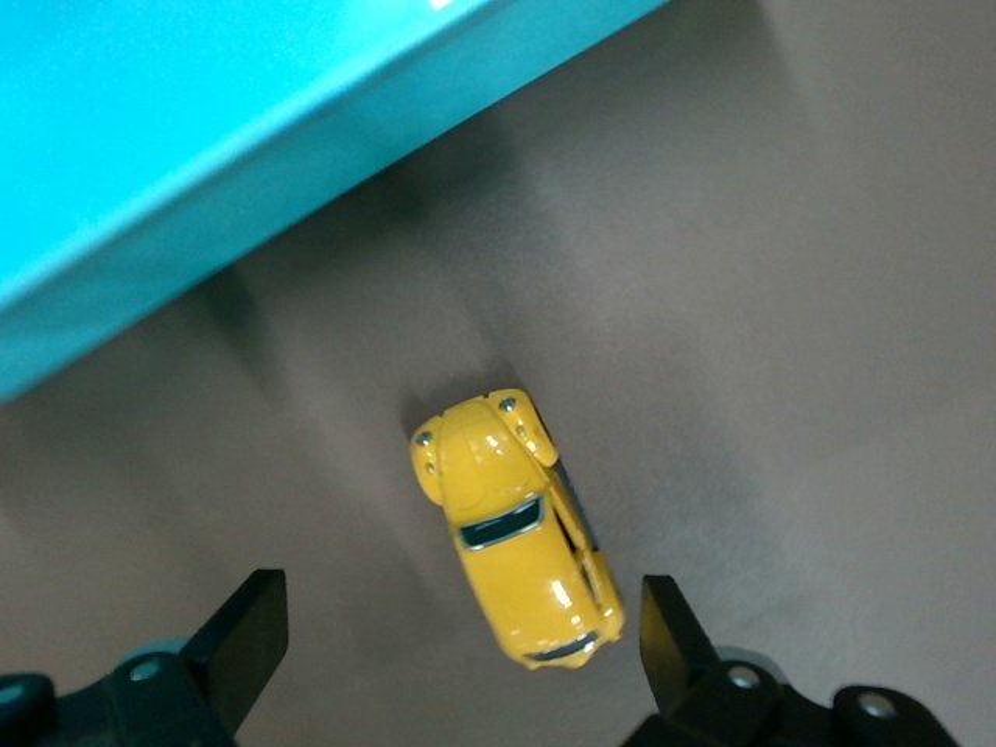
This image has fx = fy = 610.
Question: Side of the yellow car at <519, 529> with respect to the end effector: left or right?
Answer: Easy: right.

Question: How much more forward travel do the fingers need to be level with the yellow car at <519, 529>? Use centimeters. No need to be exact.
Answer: Still 3 cm.

